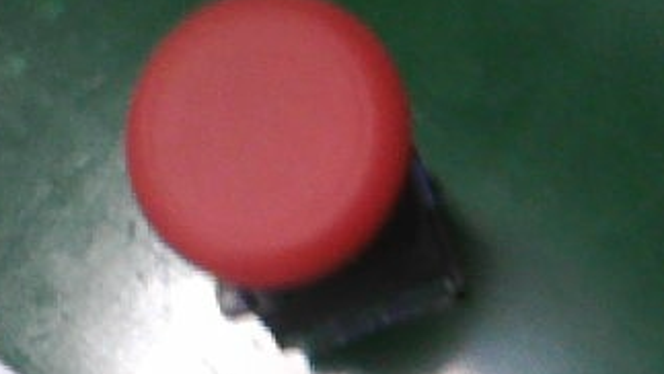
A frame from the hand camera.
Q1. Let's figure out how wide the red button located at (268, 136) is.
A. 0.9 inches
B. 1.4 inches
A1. B. 1.4 inches

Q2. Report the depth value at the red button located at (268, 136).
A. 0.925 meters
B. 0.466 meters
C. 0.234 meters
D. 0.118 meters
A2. D. 0.118 meters

